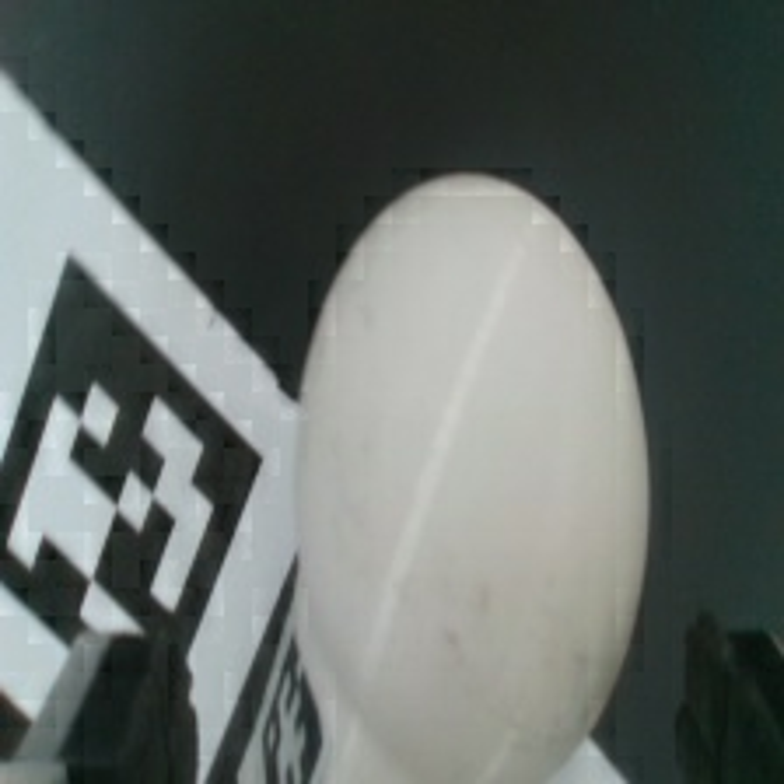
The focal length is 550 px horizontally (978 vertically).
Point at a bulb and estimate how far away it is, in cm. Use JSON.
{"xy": [470, 495], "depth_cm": 7.4}
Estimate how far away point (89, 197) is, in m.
0.118
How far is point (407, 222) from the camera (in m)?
0.085
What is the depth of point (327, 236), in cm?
12.3
